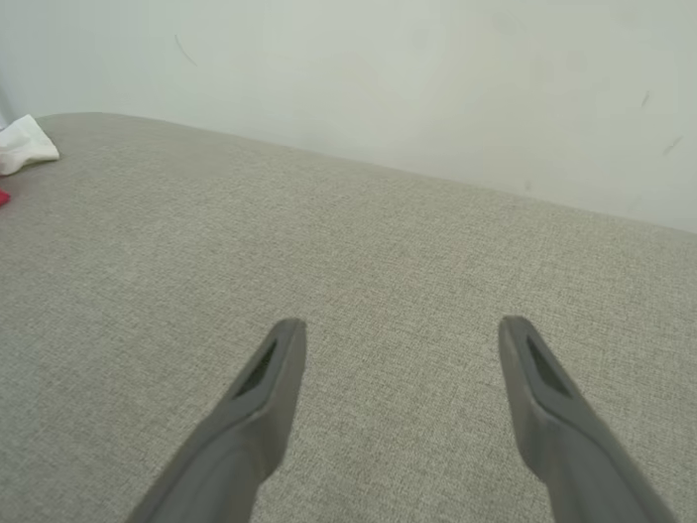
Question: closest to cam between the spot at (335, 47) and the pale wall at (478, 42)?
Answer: the pale wall at (478, 42)

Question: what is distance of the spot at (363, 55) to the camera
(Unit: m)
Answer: 0.515 meters

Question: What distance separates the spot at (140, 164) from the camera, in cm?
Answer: 39.5 centimeters

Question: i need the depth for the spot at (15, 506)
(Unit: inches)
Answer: 7.0 inches

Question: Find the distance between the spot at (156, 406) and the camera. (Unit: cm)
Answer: 20.2 centimeters

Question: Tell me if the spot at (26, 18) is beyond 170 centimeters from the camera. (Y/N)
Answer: N

